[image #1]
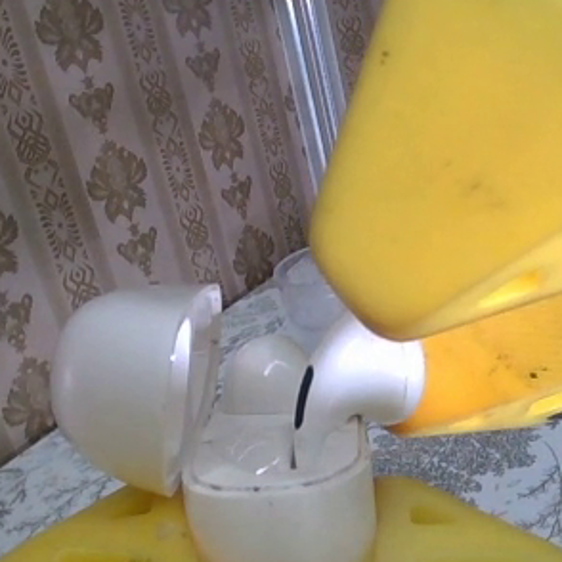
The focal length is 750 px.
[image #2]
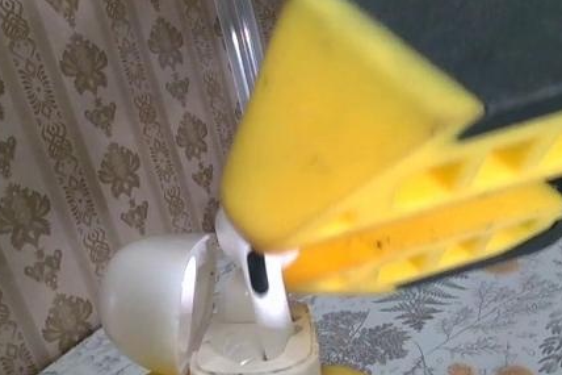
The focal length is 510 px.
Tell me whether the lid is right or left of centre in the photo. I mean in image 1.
Left
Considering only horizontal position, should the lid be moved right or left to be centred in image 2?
Right
